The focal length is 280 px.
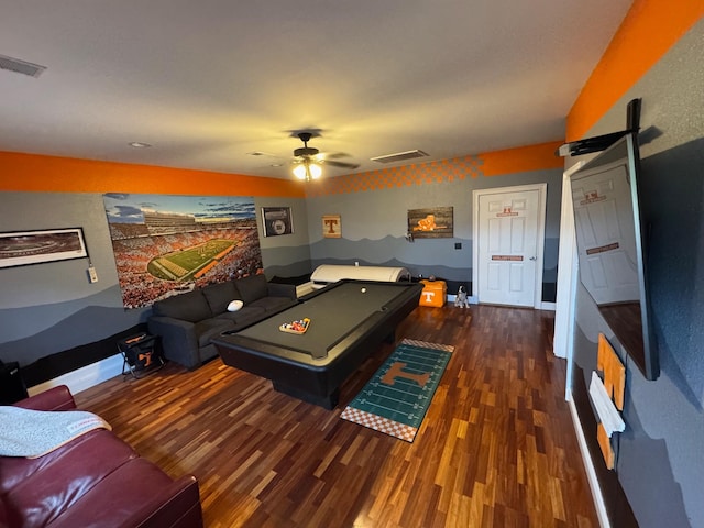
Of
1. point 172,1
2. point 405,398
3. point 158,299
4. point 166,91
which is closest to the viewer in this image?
point 172,1

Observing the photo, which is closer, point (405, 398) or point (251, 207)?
point (405, 398)

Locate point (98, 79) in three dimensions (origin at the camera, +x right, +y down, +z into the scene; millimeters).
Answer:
(-1413, -1027, 1581)

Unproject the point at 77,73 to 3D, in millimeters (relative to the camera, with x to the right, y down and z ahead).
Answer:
(-1451, -1009, 1500)

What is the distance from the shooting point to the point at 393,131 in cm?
293

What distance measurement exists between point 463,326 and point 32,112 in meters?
4.85

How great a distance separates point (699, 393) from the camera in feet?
2.50

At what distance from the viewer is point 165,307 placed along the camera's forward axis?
3.71m

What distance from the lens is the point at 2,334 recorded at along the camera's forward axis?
2.76 meters

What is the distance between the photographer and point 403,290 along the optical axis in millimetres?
3574

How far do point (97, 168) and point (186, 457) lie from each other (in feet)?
10.8

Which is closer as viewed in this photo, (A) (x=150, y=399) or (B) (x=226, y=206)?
(A) (x=150, y=399)

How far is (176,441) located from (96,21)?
2.75 meters

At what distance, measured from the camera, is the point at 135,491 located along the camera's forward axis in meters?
1.37

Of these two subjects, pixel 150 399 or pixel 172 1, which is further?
pixel 150 399

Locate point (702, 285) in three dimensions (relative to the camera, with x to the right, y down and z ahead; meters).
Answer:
(0.93, 0.06, 0.75)

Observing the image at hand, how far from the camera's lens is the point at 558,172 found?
13.6 feet

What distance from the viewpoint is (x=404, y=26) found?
51.9 inches

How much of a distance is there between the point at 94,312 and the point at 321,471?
3.23 m

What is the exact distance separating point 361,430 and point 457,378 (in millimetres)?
1179

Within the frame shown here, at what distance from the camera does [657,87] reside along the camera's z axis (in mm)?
1001

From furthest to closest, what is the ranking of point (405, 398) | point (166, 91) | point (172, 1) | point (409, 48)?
point (405, 398)
point (166, 91)
point (409, 48)
point (172, 1)

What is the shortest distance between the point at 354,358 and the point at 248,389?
4.76 feet
